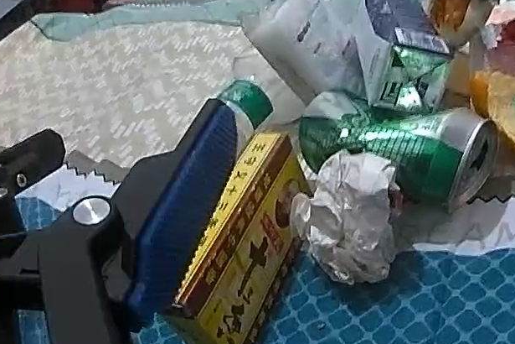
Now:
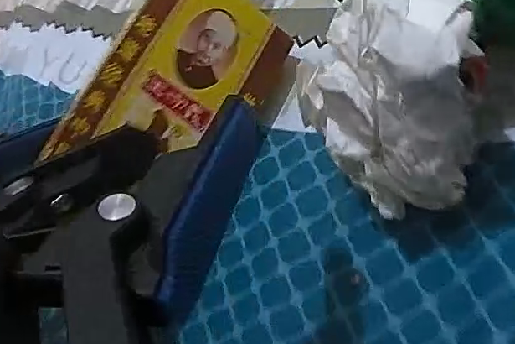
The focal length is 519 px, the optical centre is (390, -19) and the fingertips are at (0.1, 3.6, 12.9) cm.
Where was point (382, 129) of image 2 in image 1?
[345, 225]
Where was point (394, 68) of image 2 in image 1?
[355, 191]
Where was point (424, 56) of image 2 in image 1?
[371, 185]
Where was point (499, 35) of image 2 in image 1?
[409, 188]
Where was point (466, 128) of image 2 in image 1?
[390, 233]
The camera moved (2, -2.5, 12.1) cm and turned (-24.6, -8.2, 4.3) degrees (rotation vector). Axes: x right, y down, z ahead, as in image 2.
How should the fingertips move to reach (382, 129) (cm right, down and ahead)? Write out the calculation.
Match in image 1: (345, 225)
Lens distortion: too large to triangulate
Estimated depth ≈ 12.2 cm
Right of the camera = (x - centre x) · depth / focal length = (382 - 390) · 12.2 / 519 = -0.2 cm
Down from the camera = (y - centre y) · depth / focal length = (129 - (-19)) · 12.2 / 519 = 3.5 cm
From the fingertips = (right, down, depth) - fingertips = (-0.2, 3.5, 12.2) - (0.1, 3.6, 12.9) = (-0.3, -0.1, -0.7) cm
Between the fingers? yes
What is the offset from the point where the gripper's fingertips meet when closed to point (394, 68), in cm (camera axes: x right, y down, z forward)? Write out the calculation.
Match in image 1: (355, 191)
Lens distortion: too large to triangulate
Estimated depth ≈ 11.5 cm
Right of the camera = (x - centre x) · depth / focal length = (394 - 390) · 11.5 / 519 = 0.1 cm
Down from the camera = (y - centre y) · depth / focal length = (68 - (-19)) · 11.5 / 519 = 1.9 cm
From the fingertips = (right, down, depth) - fingertips = (0.1, 1.9, 11.5) - (0.1, 3.6, 12.9) = (0.0, -1.7, -1.4) cm
Between the fingers? no
